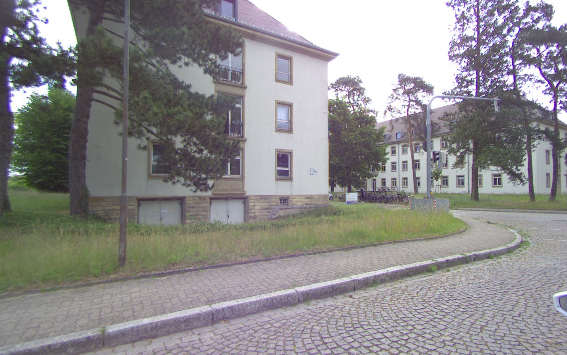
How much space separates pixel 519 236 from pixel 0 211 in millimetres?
18331

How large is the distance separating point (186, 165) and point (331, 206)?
42.8ft

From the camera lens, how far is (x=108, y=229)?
25.1 feet

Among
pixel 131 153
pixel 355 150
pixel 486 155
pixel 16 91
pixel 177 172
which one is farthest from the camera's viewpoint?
pixel 355 150

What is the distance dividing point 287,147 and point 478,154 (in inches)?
647

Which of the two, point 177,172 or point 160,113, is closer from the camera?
point 160,113

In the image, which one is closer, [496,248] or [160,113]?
[496,248]

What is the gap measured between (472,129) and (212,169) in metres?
24.2

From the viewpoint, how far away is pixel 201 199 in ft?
60.3

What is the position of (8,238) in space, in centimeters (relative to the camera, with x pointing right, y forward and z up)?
(-643, 675, -132)

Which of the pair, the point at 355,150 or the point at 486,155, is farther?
the point at 355,150

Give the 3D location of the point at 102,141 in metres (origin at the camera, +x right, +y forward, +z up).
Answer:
(-9.89, 15.73, 1.98)

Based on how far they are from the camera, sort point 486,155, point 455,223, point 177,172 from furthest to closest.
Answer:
point 486,155
point 455,223
point 177,172

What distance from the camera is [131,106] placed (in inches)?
305

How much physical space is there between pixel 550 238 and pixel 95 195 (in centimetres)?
1968

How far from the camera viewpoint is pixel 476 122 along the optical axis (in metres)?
25.7

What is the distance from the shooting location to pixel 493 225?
39.6 feet

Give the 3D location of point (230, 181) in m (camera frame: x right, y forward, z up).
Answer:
(-3.69, 19.41, -0.14)

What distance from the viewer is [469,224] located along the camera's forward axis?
12178 mm

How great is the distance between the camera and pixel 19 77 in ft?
21.9

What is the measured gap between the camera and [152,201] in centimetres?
1733

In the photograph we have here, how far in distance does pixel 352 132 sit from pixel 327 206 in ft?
51.1

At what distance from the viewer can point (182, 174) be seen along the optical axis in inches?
417
